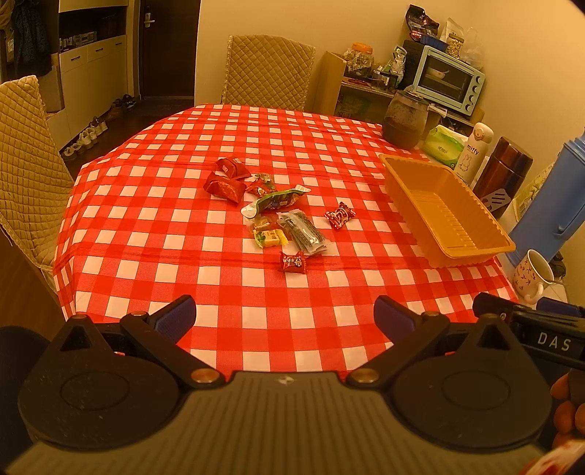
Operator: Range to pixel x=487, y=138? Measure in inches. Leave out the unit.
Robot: 21.6
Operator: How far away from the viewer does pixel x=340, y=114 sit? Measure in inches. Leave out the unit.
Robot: 58.4
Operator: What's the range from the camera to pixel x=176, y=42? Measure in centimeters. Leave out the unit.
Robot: 234.0
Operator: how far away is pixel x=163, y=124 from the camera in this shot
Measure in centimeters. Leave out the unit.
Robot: 61.7
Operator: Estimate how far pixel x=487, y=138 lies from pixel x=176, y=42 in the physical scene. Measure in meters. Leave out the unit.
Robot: 3.122
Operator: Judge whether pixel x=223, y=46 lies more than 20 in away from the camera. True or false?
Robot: true
